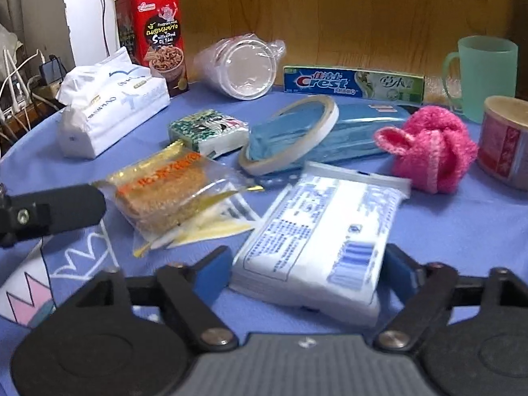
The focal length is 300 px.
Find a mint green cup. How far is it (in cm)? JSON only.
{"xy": [488, 60], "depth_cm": 27.8}
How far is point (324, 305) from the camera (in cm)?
13.1
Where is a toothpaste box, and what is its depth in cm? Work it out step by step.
Position in the image: (300, 79)
Endpoints: (352, 96), (354, 69)
Span in pixels = √((354 - 352)² + (96 - 69)²) = 27 px
True span ≈ 3.7 cm
Depth = focal length × true span / span in pixels = 300 × 3.7 / 27 = 41.1 cm
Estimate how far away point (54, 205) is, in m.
0.09
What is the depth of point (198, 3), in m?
0.50
